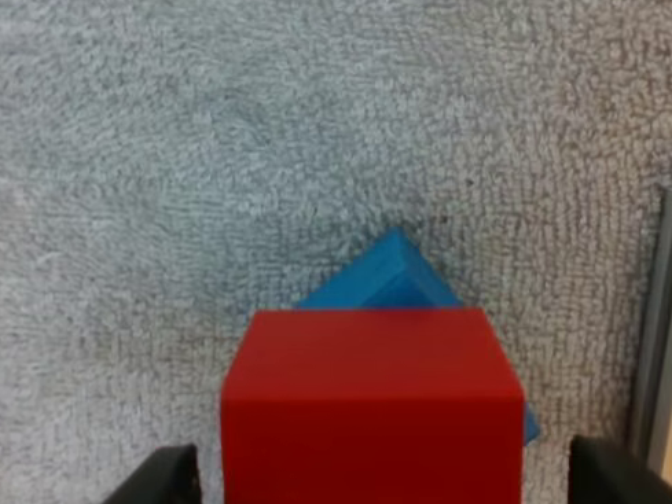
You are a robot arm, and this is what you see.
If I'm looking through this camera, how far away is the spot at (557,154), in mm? about 161 millimetres
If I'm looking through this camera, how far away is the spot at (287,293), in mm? about 171 millimetres
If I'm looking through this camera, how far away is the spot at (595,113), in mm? about 159 millimetres
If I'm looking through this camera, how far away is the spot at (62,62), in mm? about 167 millimetres
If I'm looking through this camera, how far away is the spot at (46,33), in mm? about 166 millimetres
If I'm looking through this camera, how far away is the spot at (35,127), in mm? about 171 millimetres
